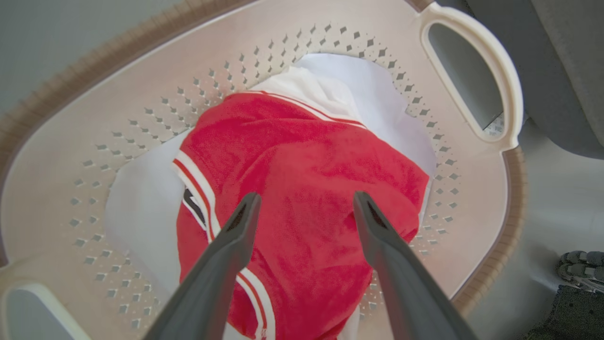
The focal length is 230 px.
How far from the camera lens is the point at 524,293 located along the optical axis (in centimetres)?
31.5

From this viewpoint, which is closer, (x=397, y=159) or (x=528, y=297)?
(x=397, y=159)

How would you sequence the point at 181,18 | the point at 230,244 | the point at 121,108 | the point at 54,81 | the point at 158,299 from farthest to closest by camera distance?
1. the point at 158,299
2. the point at 121,108
3. the point at 181,18
4. the point at 54,81
5. the point at 230,244

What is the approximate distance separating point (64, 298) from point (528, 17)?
19.18 inches

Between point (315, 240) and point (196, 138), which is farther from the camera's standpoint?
point (196, 138)

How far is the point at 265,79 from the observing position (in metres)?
0.220

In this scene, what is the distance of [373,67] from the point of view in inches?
8.25

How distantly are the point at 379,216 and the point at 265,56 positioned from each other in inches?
7.04

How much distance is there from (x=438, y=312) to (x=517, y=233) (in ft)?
0.441

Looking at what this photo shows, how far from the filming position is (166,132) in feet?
0.646

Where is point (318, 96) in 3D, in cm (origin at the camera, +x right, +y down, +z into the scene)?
(1.4, -7.8, 21.4)

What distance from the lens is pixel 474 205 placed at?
0.174 metres

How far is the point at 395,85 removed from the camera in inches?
8.04

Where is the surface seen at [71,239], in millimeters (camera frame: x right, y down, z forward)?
(-145, 37, 137)

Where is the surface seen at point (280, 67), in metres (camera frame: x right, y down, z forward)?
(-0.022, -0.108, 0.219)

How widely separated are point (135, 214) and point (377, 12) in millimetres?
244

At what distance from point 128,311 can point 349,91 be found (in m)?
0.249

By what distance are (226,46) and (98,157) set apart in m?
0.124

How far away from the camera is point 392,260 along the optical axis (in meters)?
0.071

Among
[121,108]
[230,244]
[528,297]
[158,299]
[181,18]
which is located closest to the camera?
[230,244]

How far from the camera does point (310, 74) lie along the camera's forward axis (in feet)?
0.716

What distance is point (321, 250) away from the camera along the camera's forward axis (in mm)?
147
